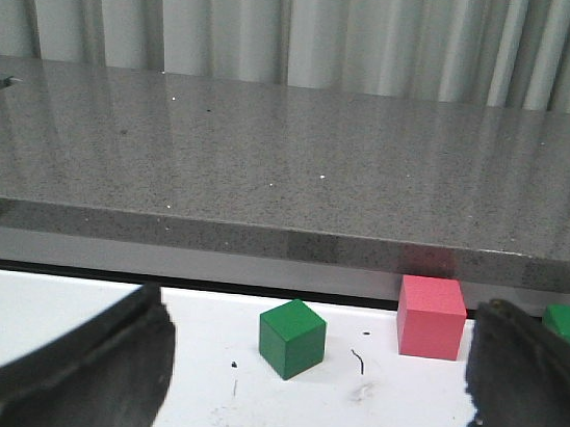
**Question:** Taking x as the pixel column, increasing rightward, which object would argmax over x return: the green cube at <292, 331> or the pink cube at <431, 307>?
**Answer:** The pink cube

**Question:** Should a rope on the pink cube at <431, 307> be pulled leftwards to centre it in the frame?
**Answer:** Yes

